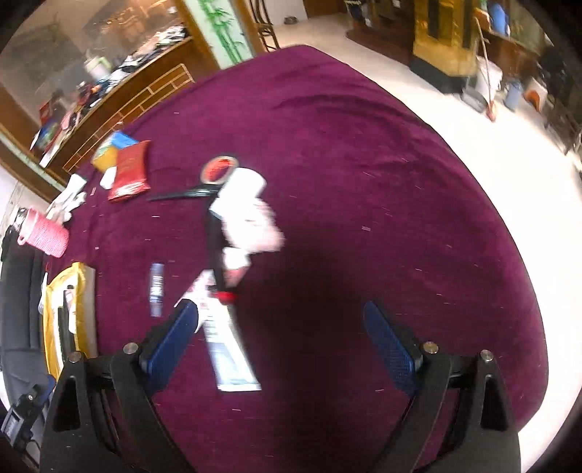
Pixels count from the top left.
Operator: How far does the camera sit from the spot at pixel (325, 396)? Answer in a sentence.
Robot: The distance from the camera to the spot at pixel (325, 396) is 153 mm.
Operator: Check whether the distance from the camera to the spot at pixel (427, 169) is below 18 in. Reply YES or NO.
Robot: YES.
